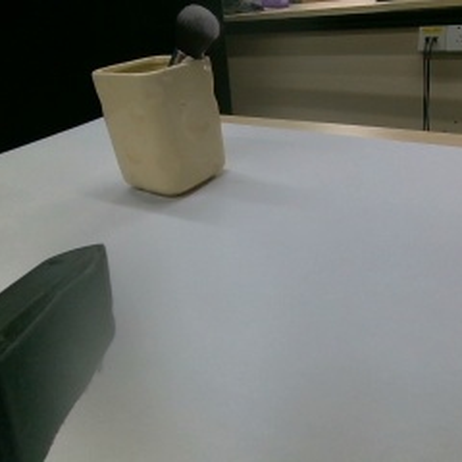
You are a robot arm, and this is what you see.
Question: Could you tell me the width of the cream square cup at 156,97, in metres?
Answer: 0.099

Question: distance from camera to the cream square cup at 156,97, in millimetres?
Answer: 328

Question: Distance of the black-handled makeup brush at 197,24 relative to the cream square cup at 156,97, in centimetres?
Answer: 6.8

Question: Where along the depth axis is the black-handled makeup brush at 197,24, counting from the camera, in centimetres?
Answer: 33.5

